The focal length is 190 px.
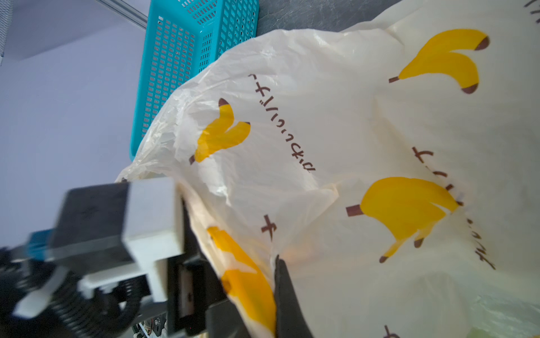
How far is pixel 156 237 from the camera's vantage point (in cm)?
7.6

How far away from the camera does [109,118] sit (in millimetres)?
631

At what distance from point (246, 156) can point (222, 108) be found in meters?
0.041

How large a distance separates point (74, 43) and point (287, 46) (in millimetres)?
764

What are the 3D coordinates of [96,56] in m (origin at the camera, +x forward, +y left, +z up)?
(0.593, 0.557, 0.312)

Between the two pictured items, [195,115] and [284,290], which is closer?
[284,290]

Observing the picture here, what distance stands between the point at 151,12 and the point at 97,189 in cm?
48.0

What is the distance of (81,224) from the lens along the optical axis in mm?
73

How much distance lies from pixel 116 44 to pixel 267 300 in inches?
34.19

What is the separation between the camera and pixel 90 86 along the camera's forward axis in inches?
23.21

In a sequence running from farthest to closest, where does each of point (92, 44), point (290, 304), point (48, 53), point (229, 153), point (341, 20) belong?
point (92, 44) > point (48, 53) > point (341, 20) > point (229, 153) > point (290, 304)

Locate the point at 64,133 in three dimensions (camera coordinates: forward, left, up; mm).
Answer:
(557, 616, 81)

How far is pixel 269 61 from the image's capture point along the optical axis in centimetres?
14.3

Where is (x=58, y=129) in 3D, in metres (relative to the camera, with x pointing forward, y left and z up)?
(0.548, 0.623, 0.089)

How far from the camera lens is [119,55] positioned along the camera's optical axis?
0.636 meters

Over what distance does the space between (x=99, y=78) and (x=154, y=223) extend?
78.1cm

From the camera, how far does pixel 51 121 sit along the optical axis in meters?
0.536

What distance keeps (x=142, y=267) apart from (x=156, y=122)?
9.0 centimetres

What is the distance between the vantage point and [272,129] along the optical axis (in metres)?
0.134

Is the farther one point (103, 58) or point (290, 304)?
point (103, 58)

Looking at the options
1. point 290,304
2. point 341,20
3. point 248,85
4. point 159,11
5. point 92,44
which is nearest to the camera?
point 290,304

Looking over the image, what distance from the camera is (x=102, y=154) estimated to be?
626mm
